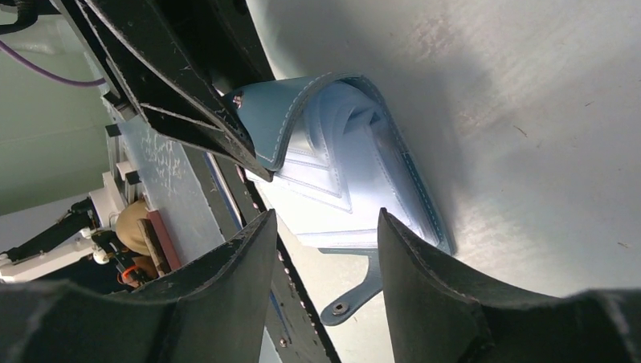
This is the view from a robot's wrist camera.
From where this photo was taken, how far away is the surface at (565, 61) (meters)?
0.107
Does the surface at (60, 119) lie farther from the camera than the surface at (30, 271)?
yes
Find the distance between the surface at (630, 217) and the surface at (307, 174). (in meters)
0.121
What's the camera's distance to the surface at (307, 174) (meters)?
0.166
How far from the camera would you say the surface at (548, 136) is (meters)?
0.117
